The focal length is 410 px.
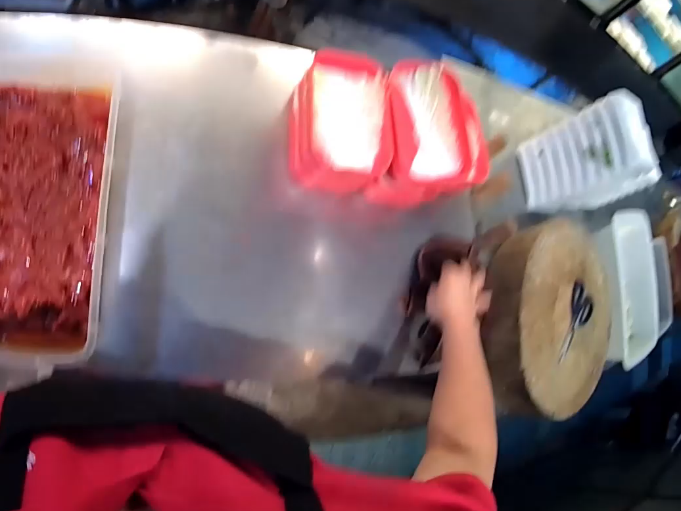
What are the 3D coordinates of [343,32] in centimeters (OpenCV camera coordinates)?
(5.7, -100.7, 166.2)

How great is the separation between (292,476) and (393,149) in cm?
46.2

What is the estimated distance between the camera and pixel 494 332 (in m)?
0.702

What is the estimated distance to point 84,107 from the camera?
0.425 meters

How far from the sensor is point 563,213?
998mm

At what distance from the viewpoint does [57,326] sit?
1.284ft

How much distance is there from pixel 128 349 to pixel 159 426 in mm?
280

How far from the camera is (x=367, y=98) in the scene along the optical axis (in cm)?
59.7

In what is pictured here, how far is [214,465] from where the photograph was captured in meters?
0.207

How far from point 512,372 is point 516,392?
62 mm

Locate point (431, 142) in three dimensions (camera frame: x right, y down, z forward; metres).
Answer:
(0.146, -0.169, 0.604)

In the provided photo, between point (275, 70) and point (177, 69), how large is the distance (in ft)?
0.569

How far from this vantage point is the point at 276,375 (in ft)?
1.824

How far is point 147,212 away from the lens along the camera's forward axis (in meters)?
0.500

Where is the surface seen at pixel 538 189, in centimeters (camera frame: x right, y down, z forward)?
(48.0, -13.7, 87.7)

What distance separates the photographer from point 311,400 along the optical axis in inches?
56.28
